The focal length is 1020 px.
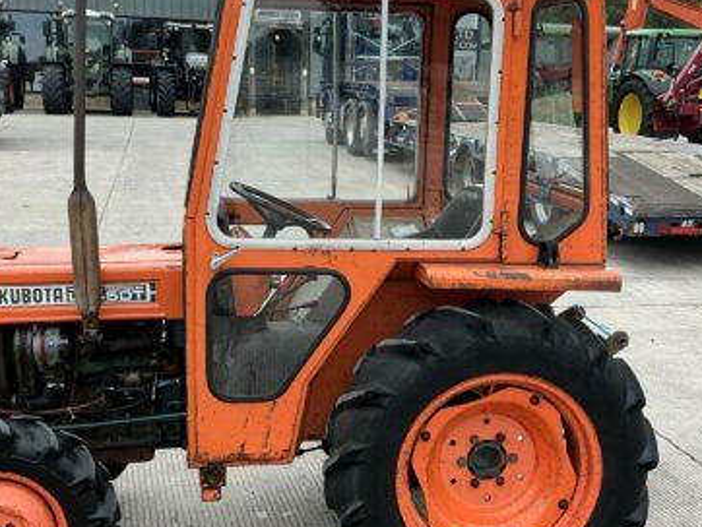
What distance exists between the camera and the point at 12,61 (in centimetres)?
2191

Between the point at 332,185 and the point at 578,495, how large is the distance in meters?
1.23

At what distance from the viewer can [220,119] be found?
9.39 feet

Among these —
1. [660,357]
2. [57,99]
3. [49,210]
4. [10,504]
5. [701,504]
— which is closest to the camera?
[10,504]

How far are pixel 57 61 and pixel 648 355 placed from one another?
1910cm

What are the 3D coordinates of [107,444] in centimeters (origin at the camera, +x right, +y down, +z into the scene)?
(-77, 57, 322)

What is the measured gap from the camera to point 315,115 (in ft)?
10.5

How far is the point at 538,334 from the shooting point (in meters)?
2.89

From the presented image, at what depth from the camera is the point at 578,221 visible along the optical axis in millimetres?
2975

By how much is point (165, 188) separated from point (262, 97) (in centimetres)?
859

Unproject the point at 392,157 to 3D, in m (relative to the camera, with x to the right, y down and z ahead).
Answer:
(0.13, -0.32, 3.08)

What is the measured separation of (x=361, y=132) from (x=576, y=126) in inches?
25.6

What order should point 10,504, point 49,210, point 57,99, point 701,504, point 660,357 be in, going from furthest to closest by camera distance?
point 57,99 → point 49,210 → point 660,357 → point 701,504 → point 10,504

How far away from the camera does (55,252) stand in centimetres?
335

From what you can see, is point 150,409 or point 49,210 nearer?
point 150,409

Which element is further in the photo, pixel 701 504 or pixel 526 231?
pixel 701 504

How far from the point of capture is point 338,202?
10.7 feet

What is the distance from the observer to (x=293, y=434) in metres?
3.03

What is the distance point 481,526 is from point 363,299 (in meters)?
0.81

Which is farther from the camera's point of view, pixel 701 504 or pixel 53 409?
pixel 701 504

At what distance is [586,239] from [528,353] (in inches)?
15.3

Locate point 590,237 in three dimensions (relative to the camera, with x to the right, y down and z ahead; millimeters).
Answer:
(702, -77, 2976)

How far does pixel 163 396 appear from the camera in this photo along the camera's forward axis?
321 centimetres
